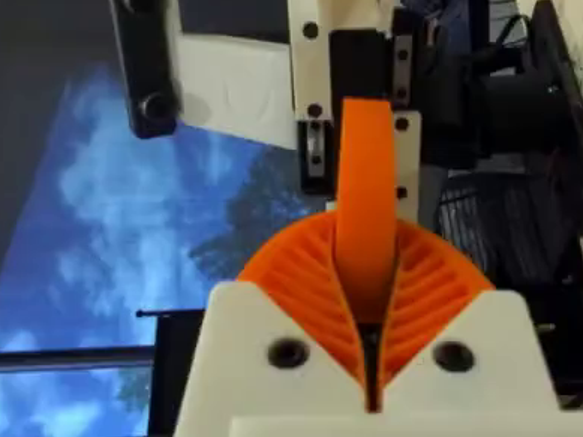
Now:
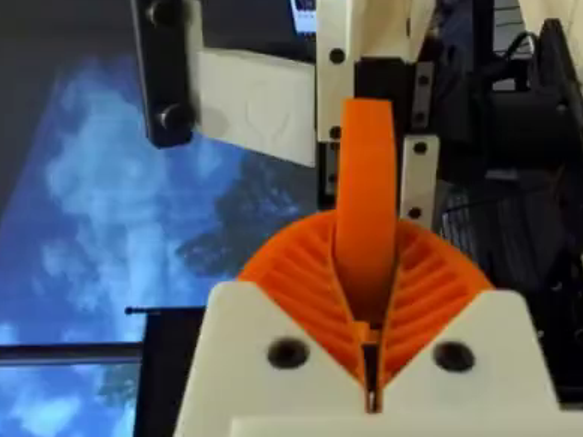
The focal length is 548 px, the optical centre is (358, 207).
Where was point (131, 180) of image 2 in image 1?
[142, 185]
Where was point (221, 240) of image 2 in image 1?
[232, 243]
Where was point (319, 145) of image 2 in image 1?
[299, 125]
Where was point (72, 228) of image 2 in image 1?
[86, 234]
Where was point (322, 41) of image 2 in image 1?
[295, 15]
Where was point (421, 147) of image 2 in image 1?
[403, 124]
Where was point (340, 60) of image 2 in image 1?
[315, 35]
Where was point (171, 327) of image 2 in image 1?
[178, 328]
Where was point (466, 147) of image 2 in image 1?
[457, 130]
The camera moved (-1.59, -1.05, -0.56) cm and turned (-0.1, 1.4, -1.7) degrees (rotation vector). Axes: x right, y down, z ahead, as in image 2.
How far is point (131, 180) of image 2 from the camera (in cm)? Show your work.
Same point in image 1: (142, 185)
Lens distortion: small
Without the rotation = (142, 185) rotated by (0.1, -1.4, 1.7) degrees = (127, 177)
Parallax in x = 127 - 131 = -4 px, too small to triangulate
Depth: about 240.5 cm
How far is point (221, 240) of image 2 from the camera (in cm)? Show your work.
Same point in image 1: (232, 243)
Lens distortion: small
Without the rotation = (232, 243) rotated by (0.1, -1.4, 1.7) degrees = (217, 238)
Parallax in x = 217 - 221 = -4 px, too small to triangulate
Depth: about 235.7 cm
